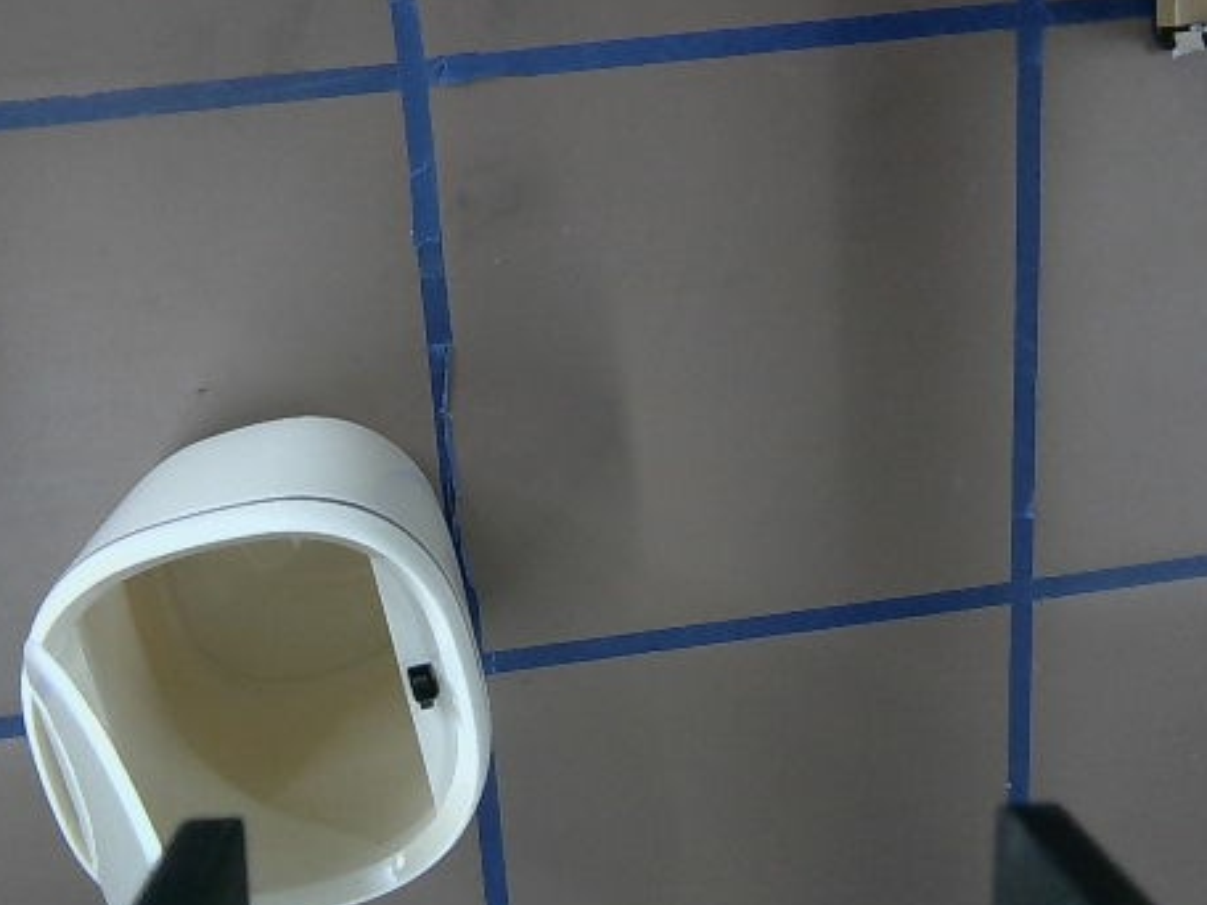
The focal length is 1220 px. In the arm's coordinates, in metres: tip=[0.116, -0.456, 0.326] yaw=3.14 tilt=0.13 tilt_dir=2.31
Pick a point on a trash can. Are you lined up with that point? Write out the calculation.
Trash can: pixel (255, 652)
Spot straight below the gripper: (481, 389)
Offset right in the picture ≈ -0.092 m
Offset up in the picture ≈ -0.103 m
Picture right, in the arm's axes = (cos(yaw), sin(yaw)) = (cos(3.14), sin(3.14)) = (-1.000, 0.002)
Picture up, in the arm's axes = (-sin(yaw), cos(yaw)) = (-0.002, -1.000)
Move = offset right × picture right + offset up × picture up = -0.092 × (-1.000, 0.002) + (-0.103) × (-0.002, -1.000) = (0.092, 0.103) m
New position = tip + move = (0.116, -0.456) + (0.092, 0.103) = (0.208, -0.353) m
Length of the move = √(0.092² + 0.103²) = 0.138 m
Lined up (within 0.02 m)? 0.138 ≥ 0.02, so no
